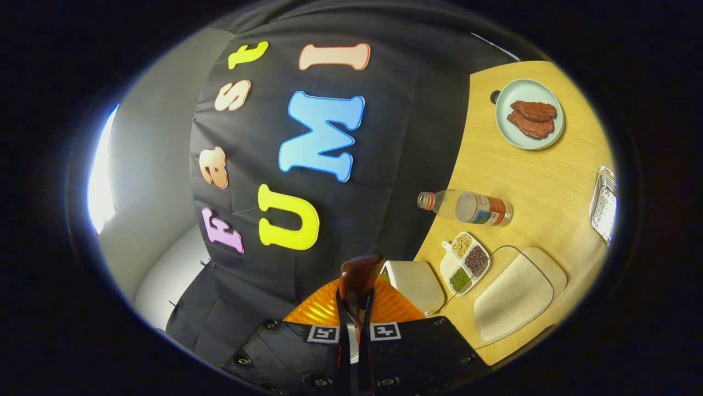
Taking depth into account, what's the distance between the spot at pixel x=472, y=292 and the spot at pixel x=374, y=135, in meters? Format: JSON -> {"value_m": 0.627}
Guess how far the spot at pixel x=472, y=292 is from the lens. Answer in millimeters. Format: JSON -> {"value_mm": 302}
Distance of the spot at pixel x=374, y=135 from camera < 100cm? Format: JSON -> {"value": true}
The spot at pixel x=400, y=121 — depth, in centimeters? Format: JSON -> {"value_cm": 55.0}
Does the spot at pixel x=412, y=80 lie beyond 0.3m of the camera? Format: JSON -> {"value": true}
